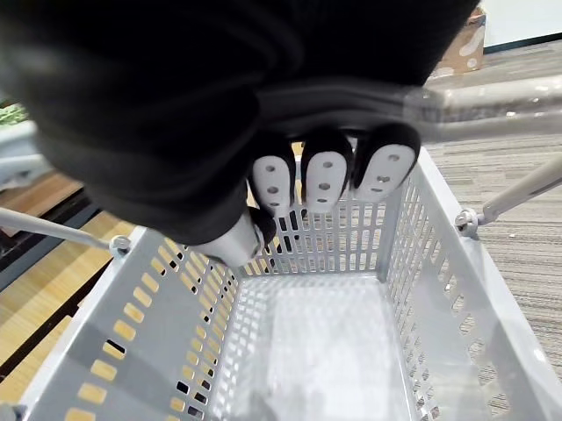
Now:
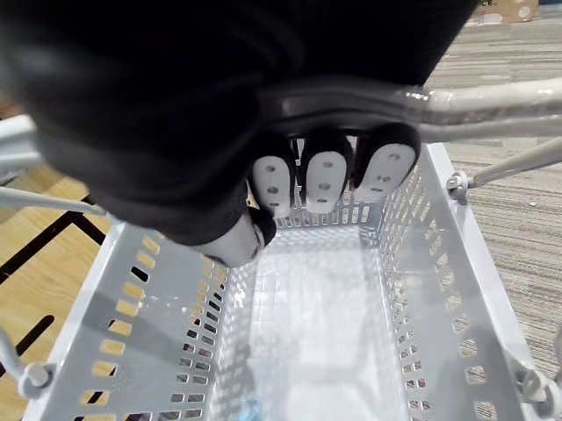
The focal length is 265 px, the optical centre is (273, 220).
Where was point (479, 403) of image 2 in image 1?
out of view
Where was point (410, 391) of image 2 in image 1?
out of view
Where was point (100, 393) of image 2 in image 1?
out of view
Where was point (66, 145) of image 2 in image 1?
on the gripper
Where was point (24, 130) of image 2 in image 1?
on the gripper
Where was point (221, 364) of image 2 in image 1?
out of view
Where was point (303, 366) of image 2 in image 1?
out of view
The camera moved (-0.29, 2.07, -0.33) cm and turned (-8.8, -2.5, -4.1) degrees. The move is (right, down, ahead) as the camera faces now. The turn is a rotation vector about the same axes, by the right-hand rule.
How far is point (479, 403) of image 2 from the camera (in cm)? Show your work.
Same point in image 1: out of view, so can't triangulate
Depth by eye: about 13.5 cm
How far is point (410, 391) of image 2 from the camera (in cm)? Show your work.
Same point in image 1: out of view, so can't triangulate
Depth by eye: about 25.6 cm
